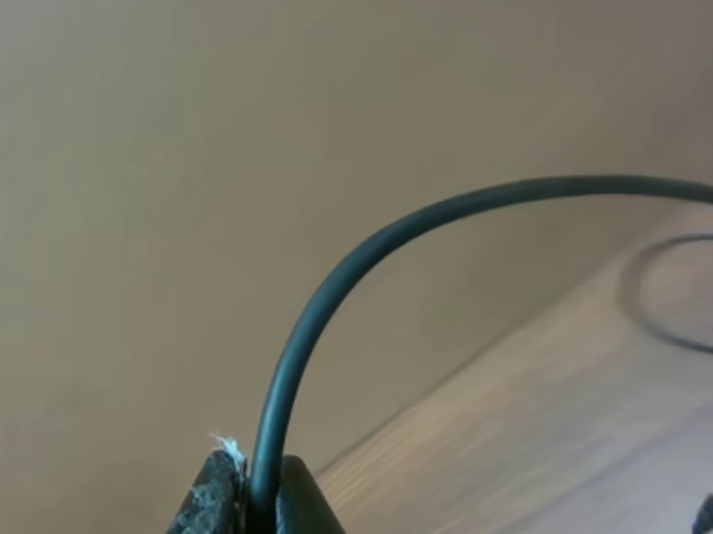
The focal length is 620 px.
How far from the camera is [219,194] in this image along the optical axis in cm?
49.5

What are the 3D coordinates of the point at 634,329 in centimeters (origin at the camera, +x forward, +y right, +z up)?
(61.0, 25.3, -5.8)

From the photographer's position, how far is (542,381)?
2.084ft

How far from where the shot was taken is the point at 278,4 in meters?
0.427

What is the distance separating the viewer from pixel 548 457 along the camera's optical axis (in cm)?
59.0

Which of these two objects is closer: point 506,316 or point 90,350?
point 90,350

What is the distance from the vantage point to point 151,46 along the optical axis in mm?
416

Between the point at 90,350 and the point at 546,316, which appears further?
the point at 546,316

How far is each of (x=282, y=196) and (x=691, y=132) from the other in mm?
376

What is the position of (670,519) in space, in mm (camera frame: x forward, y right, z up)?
(508, 237, -193)

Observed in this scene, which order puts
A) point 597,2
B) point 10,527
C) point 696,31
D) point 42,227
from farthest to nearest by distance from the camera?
1. point 10,527
2. point 696,31
3. point 597,2
4. point 42,227

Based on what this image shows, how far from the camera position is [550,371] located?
635mm

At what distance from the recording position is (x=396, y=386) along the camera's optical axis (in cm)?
68.2

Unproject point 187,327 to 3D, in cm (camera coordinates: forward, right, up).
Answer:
(56.2, -15.8, -5.7)

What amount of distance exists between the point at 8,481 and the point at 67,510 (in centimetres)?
7.9

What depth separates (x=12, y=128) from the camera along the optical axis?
418mm

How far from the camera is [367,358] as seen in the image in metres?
0.646

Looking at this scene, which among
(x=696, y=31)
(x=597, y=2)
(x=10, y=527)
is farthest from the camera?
(x=10, y=527)

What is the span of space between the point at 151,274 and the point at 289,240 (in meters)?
0.125

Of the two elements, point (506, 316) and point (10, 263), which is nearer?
point (10, 263)

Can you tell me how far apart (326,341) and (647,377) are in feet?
0.940

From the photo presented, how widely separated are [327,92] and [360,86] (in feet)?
0.084

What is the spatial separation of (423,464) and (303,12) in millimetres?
460
